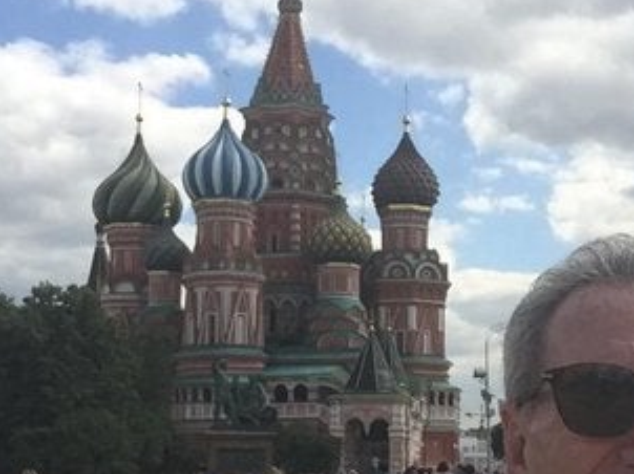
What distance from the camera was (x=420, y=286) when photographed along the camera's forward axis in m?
76.8

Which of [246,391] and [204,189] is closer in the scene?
[246,391]

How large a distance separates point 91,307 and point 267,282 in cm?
3266

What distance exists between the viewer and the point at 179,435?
64623mm

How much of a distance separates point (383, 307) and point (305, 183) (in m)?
9.51

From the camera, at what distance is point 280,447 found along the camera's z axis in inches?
2433

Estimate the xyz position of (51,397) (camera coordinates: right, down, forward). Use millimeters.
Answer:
(-9081, 5511, 41905)

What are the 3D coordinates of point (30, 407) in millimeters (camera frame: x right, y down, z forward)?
(-9894, 5928, 42330)

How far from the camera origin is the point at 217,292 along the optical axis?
2737 inches

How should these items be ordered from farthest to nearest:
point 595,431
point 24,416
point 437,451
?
1. point 437,451
2. point 24,416
3. point 595,431

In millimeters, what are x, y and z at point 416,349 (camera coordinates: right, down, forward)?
(6316, 7112, 76570)

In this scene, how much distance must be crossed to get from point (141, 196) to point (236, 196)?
11.8m

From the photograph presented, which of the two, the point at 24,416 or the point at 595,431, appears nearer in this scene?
the point at 595,431

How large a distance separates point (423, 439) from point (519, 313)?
244ft

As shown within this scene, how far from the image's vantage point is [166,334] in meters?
73.0

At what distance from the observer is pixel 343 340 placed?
71.8m

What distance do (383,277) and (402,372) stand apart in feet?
30.4

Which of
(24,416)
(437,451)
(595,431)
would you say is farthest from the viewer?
(437,451)

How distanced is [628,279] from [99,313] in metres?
44.0

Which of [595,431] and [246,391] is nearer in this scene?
[595,431]

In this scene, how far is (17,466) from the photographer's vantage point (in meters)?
41.4

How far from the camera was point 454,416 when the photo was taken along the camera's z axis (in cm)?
7679

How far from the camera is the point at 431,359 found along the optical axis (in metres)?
76.5
